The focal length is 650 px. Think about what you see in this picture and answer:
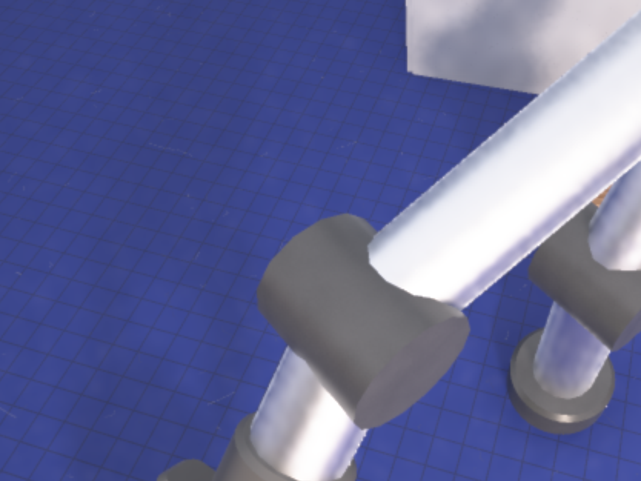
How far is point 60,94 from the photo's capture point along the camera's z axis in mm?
805

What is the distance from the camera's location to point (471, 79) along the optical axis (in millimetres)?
740

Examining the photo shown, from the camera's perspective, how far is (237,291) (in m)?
0.614

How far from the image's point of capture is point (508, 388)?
51.2 cm

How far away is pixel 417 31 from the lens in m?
0.715

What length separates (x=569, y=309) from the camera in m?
0.375

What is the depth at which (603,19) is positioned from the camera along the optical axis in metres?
0.622
